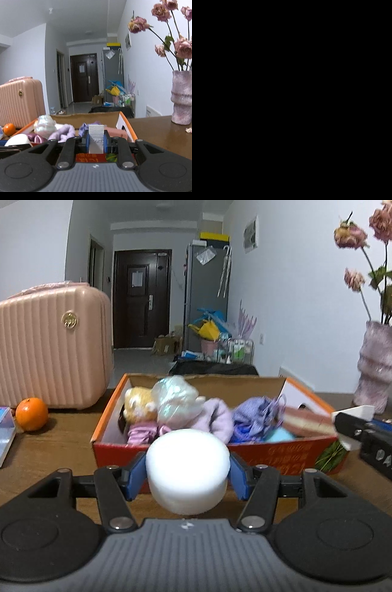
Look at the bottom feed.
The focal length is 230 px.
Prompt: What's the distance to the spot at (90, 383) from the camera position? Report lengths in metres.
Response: 0.371m

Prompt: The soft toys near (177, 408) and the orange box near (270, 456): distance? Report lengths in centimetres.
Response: 11.6cm

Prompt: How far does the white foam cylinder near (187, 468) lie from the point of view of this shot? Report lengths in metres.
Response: 0.124m

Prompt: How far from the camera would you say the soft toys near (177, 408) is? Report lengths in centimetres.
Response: 25.7cm

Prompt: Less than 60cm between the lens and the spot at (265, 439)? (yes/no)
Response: yes

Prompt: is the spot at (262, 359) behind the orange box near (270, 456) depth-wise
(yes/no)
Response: yes

